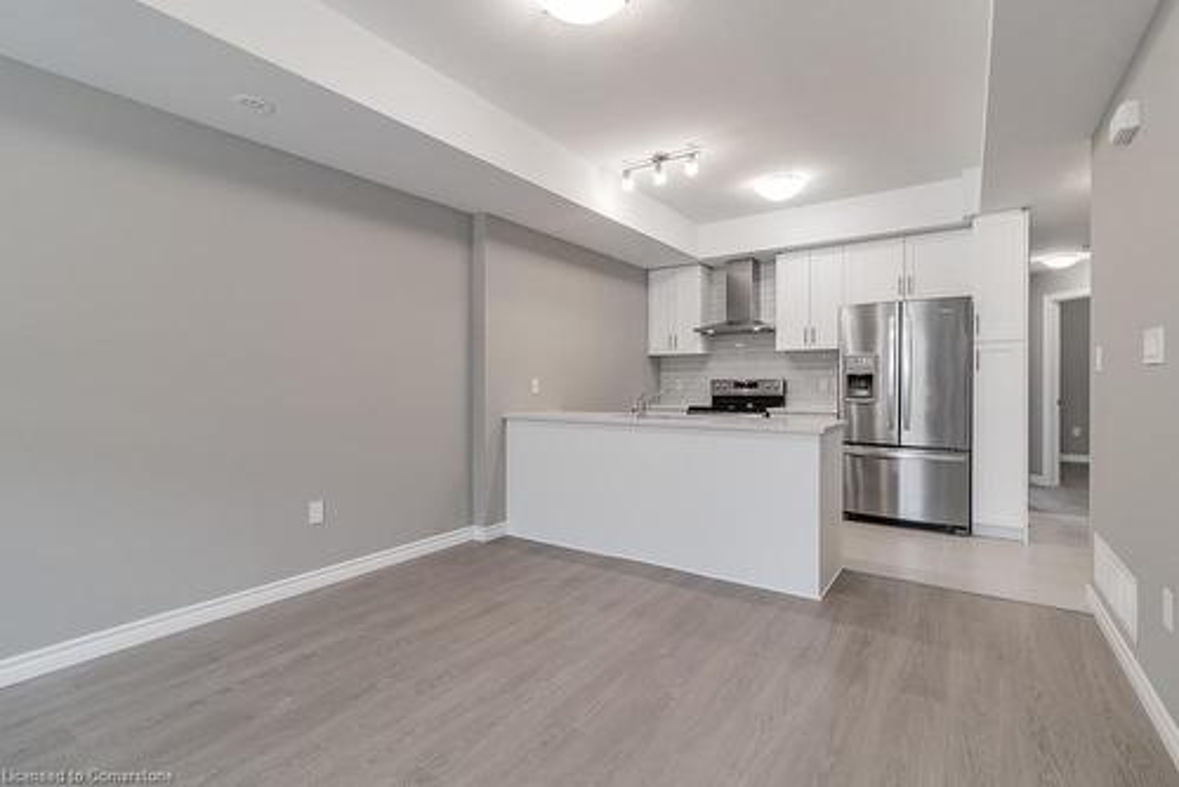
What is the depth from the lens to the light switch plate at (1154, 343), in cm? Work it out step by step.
Opposite edges: (1153, 326), (1153, 365)
True size across the view ≈ 13.3 cm
Apparent size = 365 - 326 = 39 px
Focal length ≈ 560 px
Distance = focal length × true size / apparent size = 560 × 13.3 / 39 = 191.0 cm
